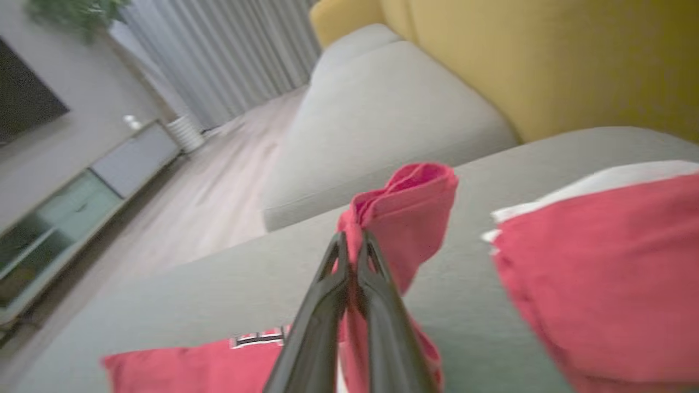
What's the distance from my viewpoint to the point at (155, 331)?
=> Somewhere near 354 mm.
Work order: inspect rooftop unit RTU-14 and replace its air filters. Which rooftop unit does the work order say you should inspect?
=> RTU-14
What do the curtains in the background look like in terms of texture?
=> They hang in vertical folds that look like stripes.
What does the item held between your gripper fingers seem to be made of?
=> Soft fabric
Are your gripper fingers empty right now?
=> No, they're pinching something.
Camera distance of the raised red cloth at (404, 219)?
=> It's 121 mm away.
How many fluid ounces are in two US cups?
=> 16 fluid ounces
